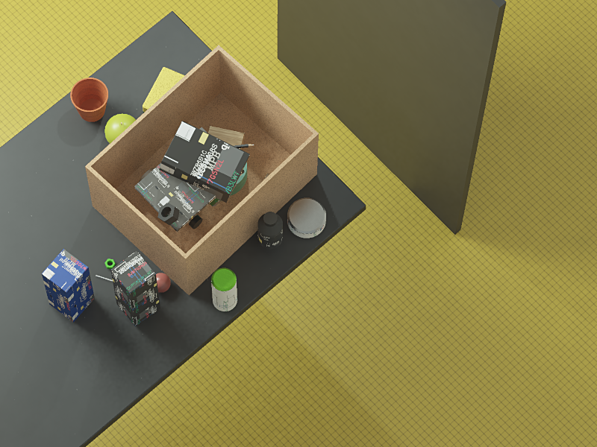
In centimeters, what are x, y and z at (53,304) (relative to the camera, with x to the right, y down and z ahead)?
(-52.7, 17.4, 505.4)

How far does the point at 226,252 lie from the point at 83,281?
0.332 meters

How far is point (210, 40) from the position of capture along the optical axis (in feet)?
20.097

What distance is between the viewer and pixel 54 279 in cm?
490.1

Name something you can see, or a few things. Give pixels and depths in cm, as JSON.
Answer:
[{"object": "box", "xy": [68, 285], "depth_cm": 489.6}]

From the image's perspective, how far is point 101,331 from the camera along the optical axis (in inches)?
199.12

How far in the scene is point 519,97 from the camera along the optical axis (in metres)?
6.074

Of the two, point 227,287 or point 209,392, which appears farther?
point 209,392

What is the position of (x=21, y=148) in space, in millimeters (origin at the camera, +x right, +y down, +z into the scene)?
(-616, -167, 5217)

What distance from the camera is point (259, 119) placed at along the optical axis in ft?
17.068

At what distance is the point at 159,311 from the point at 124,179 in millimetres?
318

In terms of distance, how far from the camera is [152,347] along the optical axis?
504.5cm

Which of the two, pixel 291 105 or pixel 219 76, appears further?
pixel 291 105

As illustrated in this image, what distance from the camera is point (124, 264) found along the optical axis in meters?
4.891

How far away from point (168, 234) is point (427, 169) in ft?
2.884

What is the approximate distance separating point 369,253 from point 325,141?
328 millimetres

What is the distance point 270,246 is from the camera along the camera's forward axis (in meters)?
5.117
